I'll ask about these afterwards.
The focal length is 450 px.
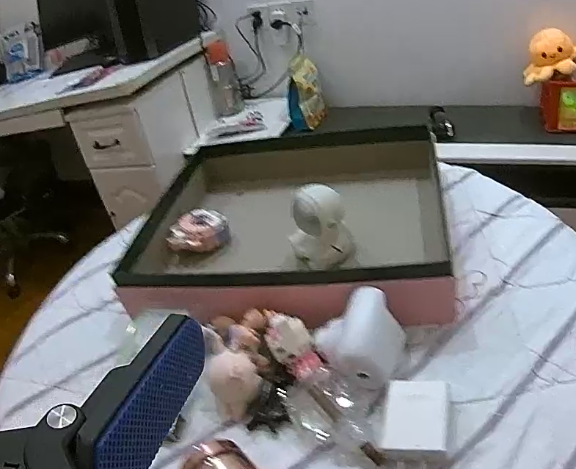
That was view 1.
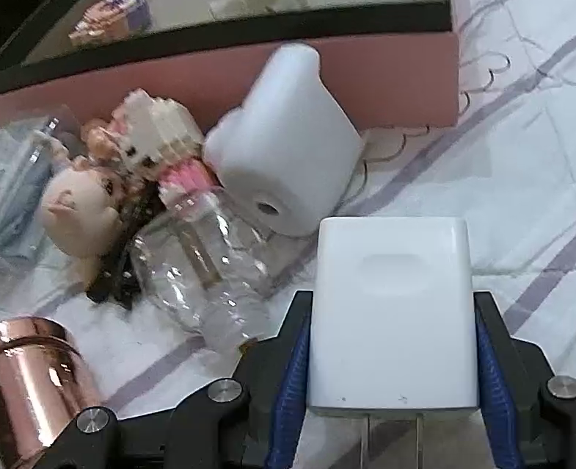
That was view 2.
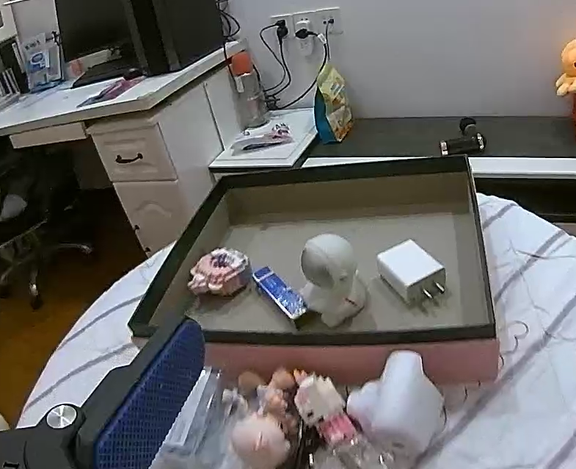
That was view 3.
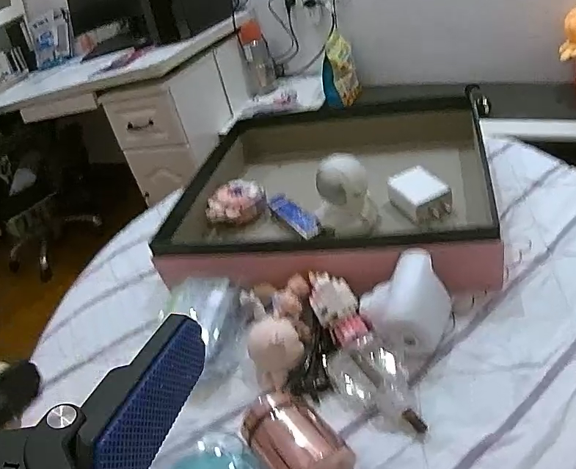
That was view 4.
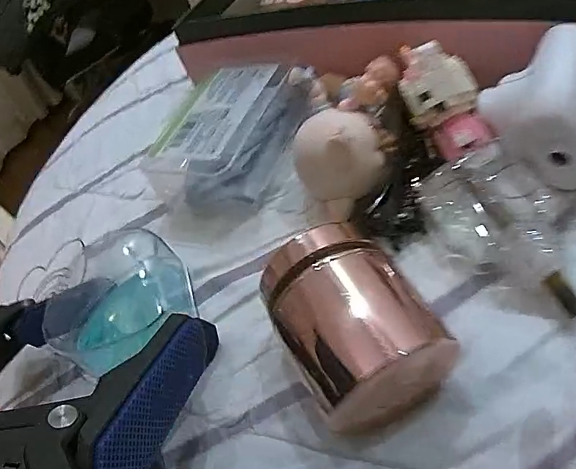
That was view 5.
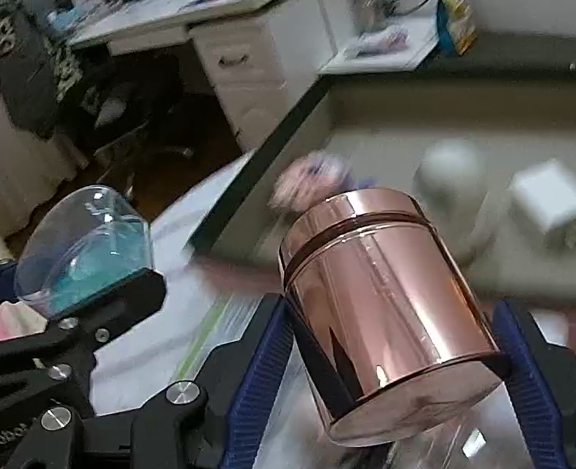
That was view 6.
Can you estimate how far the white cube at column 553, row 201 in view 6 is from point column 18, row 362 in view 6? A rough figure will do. It's about 29 cm.
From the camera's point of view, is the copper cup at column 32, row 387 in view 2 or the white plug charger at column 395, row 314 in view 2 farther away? The copper cup, I'd say.
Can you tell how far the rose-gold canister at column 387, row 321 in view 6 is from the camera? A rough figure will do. The rose-gold canister at column 387, row 321 in view 6 sits about 9 cm away.
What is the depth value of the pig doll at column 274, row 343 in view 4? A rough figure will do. Approximately 29 cm.
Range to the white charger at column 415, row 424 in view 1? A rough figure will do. That's 24 cm.
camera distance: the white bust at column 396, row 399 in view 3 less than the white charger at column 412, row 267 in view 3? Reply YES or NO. YES
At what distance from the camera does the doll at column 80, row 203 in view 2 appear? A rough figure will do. The depth is 17 cm.
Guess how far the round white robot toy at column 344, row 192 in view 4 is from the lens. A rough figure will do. 36 cm.
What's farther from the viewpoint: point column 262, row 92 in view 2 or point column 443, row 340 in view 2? Farther: point column 262, row 92 in view 2
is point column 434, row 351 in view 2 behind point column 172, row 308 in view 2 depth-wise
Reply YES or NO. NO
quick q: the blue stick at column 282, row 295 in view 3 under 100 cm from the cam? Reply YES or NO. YES
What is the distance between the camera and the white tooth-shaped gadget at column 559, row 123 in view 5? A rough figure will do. 13 cm, roughly.
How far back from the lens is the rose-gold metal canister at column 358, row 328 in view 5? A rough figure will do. Approximately 12 cm.
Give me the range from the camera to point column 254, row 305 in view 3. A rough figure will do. 41 cm or so.
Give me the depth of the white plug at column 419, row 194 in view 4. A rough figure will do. Maybe 38 cm.
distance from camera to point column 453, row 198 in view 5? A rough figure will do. Roughly 17 cm.
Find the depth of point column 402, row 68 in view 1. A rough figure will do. That's 137 cm.
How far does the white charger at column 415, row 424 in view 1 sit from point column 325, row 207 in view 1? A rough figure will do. I'd say 19 cm.
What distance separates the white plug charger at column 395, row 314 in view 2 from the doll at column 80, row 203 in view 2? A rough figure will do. Approximately 13 cm.
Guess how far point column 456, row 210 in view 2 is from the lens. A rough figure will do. 16 cm, roughly.
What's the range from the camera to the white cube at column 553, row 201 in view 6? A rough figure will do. 25 cm or so.
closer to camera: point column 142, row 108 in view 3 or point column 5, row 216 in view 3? Looks like point column 142, row 108 in view 3.
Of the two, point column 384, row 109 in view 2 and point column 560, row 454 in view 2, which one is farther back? Point column 384, row 109 in view 2 is the more distant one.
